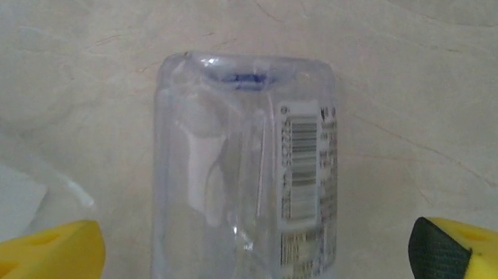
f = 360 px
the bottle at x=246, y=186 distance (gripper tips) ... 15 millimetres
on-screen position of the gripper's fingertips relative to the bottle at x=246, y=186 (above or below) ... below
